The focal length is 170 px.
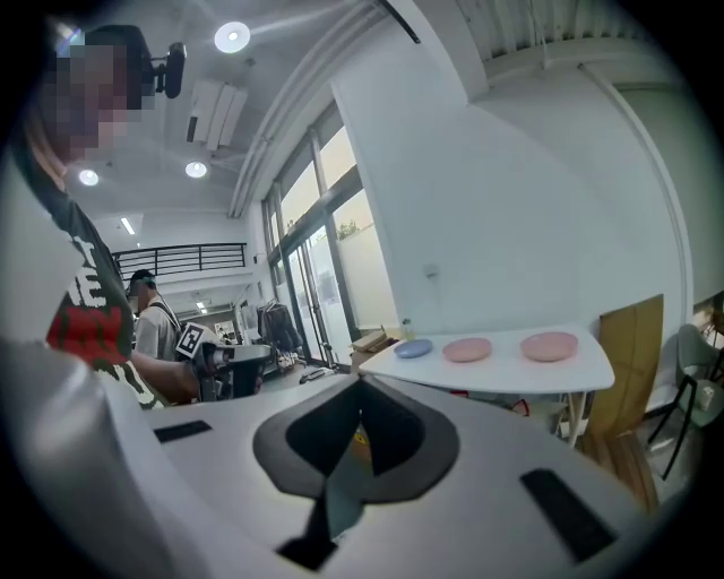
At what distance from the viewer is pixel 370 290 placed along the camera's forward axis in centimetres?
205.5

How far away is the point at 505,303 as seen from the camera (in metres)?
0.90

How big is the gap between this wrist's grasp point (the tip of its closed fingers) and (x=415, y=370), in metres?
0.79

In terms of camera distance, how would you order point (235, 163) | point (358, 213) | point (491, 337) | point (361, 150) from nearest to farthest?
point (491, 337)
point (361, 150)
point (358, 213)
point (235, 163)

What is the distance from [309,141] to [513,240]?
3640 mm

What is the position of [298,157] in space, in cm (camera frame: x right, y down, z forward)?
(-139.0, -280.9, 299.4)

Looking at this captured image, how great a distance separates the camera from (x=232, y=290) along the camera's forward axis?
176.56 inches

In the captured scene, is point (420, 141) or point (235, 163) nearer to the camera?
point (420, 141)

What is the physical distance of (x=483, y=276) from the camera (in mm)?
977

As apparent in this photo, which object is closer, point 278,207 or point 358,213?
point 358,213

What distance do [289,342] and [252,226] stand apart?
3384 mm

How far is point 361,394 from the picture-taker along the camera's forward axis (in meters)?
0.10

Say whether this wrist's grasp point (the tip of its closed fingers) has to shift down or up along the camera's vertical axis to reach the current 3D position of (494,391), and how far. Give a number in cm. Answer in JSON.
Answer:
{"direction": "down", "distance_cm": 28.6}

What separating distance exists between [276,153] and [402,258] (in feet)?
12.39

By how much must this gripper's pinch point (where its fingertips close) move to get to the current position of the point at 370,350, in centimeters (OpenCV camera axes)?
(6.7, 44.5, 123.7)

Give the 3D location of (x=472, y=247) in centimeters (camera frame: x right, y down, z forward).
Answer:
(72.1, -27.7, 100.1)

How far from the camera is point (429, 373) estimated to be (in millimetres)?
695

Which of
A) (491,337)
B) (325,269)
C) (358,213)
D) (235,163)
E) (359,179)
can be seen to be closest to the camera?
(491,337)

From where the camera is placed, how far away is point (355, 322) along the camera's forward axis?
228.9cm

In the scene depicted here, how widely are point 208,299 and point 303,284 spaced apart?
3.69 m

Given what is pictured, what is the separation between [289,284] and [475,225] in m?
3.31

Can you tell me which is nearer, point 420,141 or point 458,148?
point 458,148

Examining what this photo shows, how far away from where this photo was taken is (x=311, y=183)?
2665 millimetres

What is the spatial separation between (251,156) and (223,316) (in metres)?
4.60

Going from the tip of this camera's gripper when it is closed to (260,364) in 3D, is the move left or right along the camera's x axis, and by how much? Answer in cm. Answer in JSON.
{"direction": "left", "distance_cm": 18.4}

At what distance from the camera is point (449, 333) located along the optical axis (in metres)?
1.17

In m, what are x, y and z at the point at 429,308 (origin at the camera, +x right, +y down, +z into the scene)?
(0.511, 0.149, 1.265)
